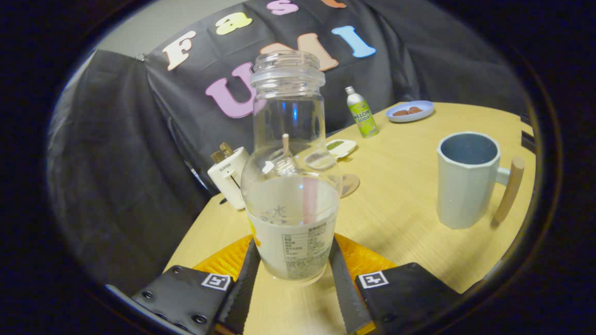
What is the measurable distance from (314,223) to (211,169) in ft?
1.385

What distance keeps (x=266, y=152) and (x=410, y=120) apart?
602 millimetres

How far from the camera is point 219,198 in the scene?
2.172 ft

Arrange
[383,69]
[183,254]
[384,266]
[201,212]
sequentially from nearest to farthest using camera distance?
[384,266] < [183,254] < [201,212] < [383,69]

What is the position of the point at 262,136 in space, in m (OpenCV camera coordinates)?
(-0.019, -0.019, 0.088)

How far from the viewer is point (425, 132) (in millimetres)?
390

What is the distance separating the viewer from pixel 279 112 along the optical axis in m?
0.081

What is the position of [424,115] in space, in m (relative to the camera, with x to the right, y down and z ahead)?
(0.452, -0.215, 0.449)

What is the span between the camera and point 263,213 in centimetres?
8.8

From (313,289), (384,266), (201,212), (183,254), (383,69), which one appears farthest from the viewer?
(383,69)

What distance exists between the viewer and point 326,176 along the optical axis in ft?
0.288

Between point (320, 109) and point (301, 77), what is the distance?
2.3 centimetres

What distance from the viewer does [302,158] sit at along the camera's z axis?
0.279 ft

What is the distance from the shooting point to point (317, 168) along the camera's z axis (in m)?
0.086

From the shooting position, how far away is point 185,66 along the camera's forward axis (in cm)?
67.5

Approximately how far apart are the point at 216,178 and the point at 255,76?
402 millimetres

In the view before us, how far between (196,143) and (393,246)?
100.9cm

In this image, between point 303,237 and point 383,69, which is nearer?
point 303,237

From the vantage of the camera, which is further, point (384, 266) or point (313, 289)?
point (313, 289)

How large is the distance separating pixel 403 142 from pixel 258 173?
459mm

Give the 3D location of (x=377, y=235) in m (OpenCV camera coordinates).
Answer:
(0.117, 0.115, 0.212)

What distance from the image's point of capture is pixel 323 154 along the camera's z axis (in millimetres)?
91

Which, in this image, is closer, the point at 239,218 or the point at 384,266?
the point at 384,266
